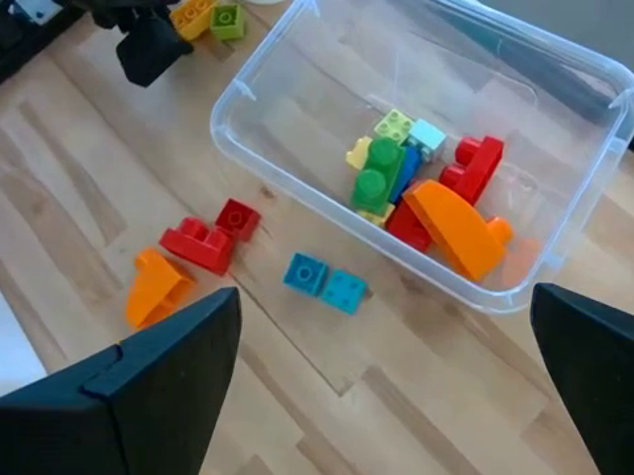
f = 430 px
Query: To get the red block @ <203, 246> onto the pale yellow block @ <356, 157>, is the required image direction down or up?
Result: Up.
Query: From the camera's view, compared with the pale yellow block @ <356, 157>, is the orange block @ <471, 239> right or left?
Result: Right.
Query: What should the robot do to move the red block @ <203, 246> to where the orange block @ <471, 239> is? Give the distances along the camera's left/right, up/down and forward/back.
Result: 243 millimeters right, then 6 millimeters up, then 45 millimeters back.
